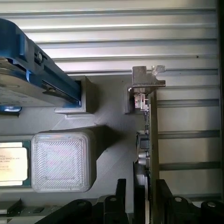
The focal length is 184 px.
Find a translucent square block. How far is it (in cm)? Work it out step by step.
Location: (62, 161)
Endpoints: (63, 132), (64, 191)
Size in the image = sqrt((64 - 63)^2 + (191 - 132)^2) = 59 px
Actual size ≈ 2.7 cm
Distance = focal length * actual size / size in the image = 184 * 2.7 / 59 = 8.4 cm
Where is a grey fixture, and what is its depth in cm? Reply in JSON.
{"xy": [109, 117], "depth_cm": 22.5}
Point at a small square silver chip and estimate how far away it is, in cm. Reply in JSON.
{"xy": [8, 161], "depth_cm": 20.6}
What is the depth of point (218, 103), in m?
0.232
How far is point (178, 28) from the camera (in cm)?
23.7
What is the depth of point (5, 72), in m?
0.090
